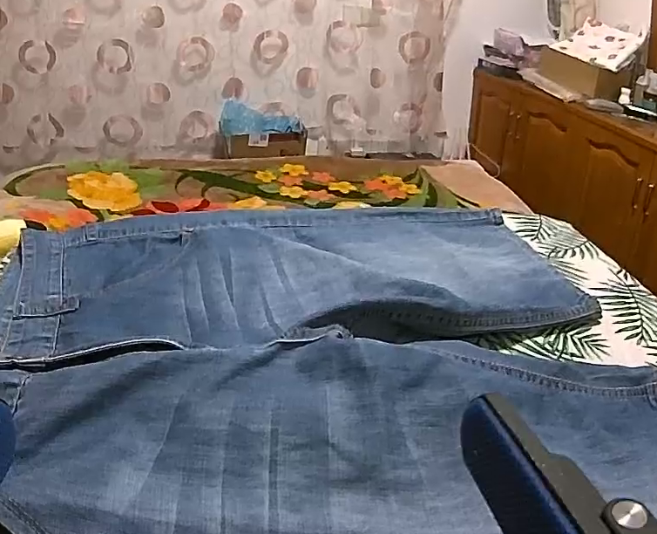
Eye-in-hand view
**Question:** How much extra depth does the spot at x=330, y=105 have over the spot at x=597, y=153? Report lengths in m.
**Answer:** 0.55 m farther.

**Question:** please estimate depth for the spot at x=649, y=421
Report lengths in m.
**Answer:** It's roughly 0.34 m from the lens.

**Question:** Could you estimate how far the spot at x=218, y=98 is from the camera? Report lengths in m.
**Answer:** Looks like 2.09 m.

**Question:** Tell me which of the spot at x=345, y=194 and the spot at x=113, y=125 sits nearer to the lens.
**Answer:** The spot at x=345, y=194, it seems.

**Question:** Need depth of the spot at x=222, y=65 from the camera. Report lengths in m.
**Answer:** Its depth is about 2.03 m.

**Question:** Let me check the distance from the spot at x=649, y=421 to the spot at x=218, y=98. Report lengths in m.
**Answer:** Estimated: 2.04 m.

